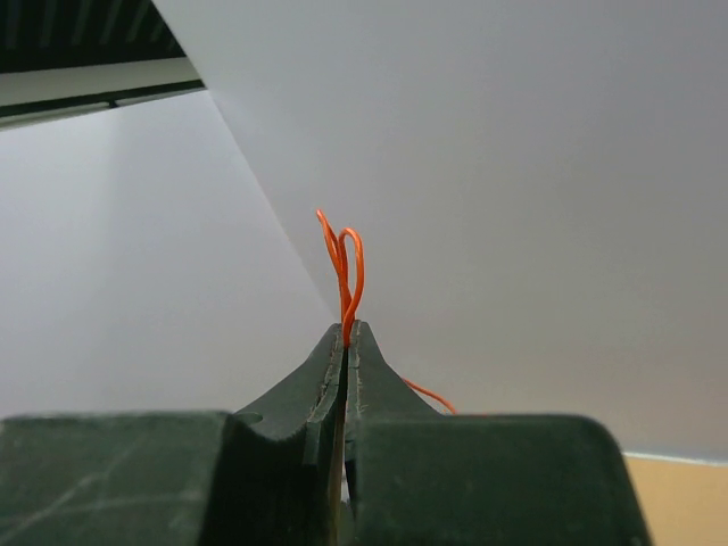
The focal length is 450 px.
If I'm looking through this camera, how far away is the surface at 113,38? Around 106.2 inches.
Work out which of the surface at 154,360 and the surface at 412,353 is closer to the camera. The surface at 154,360.
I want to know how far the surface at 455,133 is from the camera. Around 25.3 inches.
